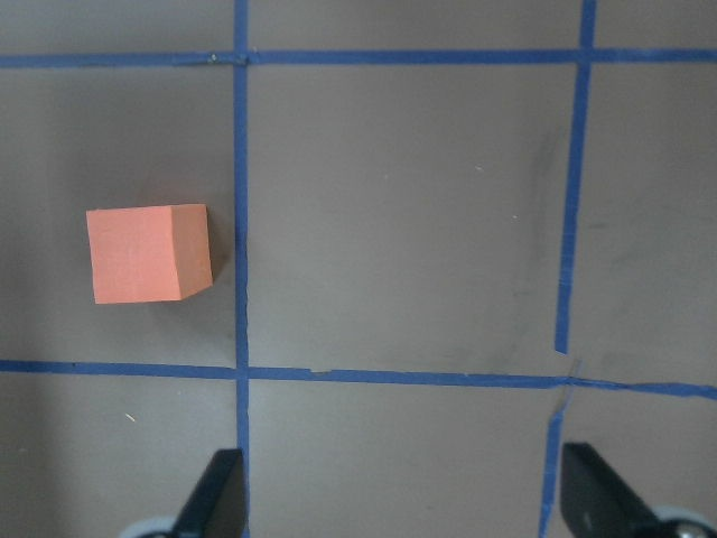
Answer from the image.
Say how far the tool tip is from the orange block.
[A] 4.5 in
[B] 9.5 in
Answer: B
